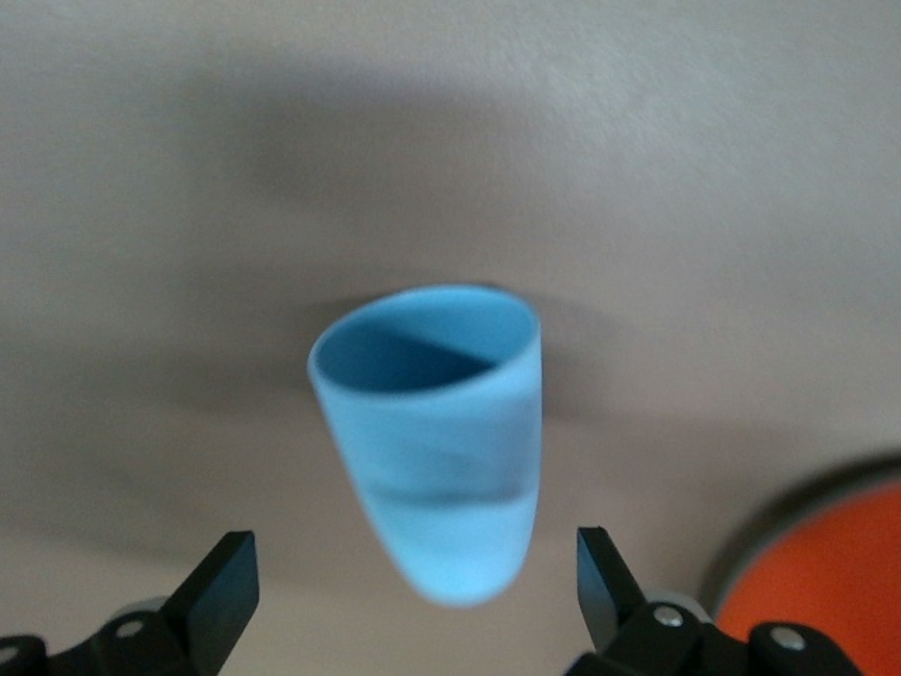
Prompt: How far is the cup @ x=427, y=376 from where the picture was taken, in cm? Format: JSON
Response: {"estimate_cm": 21.2}

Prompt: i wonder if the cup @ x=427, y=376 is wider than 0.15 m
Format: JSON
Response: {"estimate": false}

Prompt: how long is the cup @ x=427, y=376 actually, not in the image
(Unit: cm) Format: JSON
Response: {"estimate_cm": 12.4}

